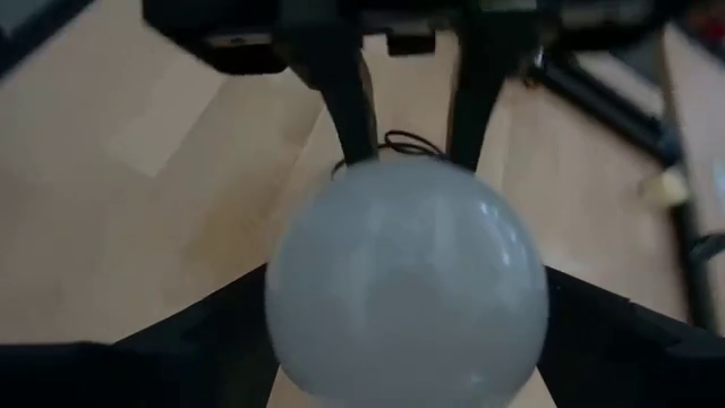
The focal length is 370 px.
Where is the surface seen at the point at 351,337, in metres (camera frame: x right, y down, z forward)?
(-0.002, 0.026, 0.072)

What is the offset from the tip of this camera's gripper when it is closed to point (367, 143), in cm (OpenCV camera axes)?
(-0.9, -4.0, 1.5)

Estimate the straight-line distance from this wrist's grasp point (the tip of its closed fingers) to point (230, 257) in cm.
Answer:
19.0

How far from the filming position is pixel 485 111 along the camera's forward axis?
123 mm

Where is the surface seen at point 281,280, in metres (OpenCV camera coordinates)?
(-0.018, 0.016, 0.080)

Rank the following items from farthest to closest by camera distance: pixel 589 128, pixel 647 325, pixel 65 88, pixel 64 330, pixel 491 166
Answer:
pixel 589 128 > pixel 491 166 > pixel 65 88 > pixel 64 330 > pixel 647 325

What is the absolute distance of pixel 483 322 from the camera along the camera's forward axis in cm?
7.2

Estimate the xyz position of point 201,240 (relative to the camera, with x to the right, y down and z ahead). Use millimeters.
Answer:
(-116, 25, 261)

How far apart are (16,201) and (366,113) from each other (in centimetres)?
24.1

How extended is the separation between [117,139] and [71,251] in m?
0.084

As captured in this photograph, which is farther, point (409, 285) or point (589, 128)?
point (589, 128)

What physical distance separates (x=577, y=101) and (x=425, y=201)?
0.549 metres

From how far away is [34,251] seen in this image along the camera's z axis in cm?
22.0

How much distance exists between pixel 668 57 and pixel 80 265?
0.958 metres

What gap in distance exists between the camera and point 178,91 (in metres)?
0.296

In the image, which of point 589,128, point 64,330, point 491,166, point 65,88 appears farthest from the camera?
point 589,128

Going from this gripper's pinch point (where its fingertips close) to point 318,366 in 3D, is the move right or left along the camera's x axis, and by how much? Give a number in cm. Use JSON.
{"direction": "left", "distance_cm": 2.0}

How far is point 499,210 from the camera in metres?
0.080

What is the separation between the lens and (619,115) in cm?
53.2

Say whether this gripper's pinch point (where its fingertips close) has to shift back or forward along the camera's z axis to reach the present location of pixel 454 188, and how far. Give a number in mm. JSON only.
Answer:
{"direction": "back", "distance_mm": 31}

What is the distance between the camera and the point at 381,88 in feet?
1.271

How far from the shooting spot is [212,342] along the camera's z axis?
6.3 centimetres

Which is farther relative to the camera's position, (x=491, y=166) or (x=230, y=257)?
(x=491, y=166)

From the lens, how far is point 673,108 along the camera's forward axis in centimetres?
62.8

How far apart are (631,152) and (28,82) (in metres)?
0.698

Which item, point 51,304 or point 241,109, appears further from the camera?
point 241,109

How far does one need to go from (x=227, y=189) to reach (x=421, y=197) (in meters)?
0.238
